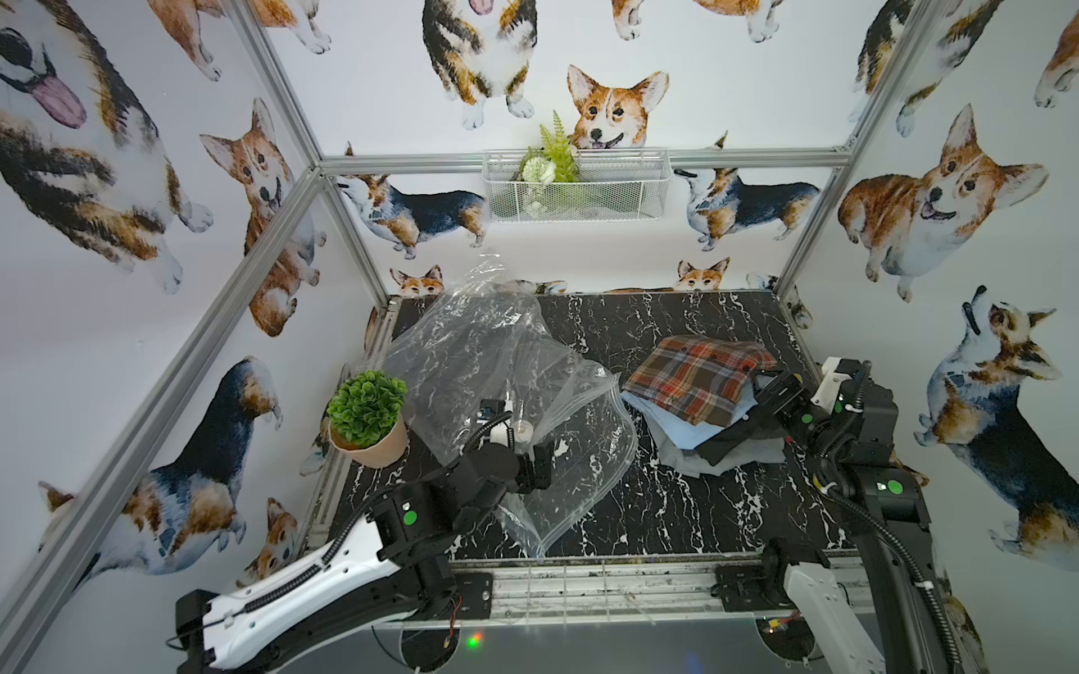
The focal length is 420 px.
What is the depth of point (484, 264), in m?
1.14
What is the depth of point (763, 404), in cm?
65.7
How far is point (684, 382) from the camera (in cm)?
89.9
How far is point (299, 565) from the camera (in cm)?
45.9
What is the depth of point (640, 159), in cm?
92.9
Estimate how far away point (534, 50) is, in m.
0.80
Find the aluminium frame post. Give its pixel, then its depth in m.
(905, 40), 0.785 m
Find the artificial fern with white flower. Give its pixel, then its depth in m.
(555, 162), 0.833 m
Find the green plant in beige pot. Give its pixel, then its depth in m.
(367, 425), 0.825 m
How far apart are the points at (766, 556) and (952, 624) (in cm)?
36.0
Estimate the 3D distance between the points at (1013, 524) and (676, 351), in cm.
59.1
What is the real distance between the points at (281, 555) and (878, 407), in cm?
104.0
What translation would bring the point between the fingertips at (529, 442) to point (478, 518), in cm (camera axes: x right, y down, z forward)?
-4.8, 4.8, -18.9
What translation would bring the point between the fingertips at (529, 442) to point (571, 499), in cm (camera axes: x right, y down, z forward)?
7.5, 15.6, 14.3
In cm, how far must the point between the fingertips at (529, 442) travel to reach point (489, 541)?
25.3
